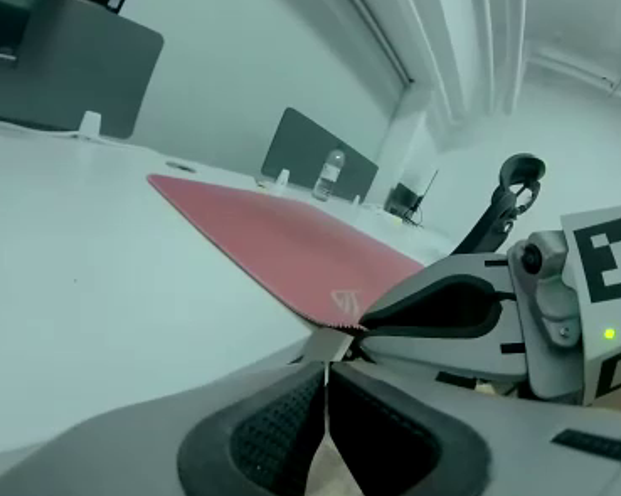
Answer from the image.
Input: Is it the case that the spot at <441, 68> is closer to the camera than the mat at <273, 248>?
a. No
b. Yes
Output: a.
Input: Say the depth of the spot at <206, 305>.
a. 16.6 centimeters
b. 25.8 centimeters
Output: a.
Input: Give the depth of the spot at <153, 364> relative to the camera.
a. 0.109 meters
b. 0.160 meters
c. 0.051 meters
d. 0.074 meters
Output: a.
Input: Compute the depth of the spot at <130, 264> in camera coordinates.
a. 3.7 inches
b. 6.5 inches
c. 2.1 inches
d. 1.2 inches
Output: b.
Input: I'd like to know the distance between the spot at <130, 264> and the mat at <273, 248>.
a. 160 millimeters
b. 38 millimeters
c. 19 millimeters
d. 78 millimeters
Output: a.
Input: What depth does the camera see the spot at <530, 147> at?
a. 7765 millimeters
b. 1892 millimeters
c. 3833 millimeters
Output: b.
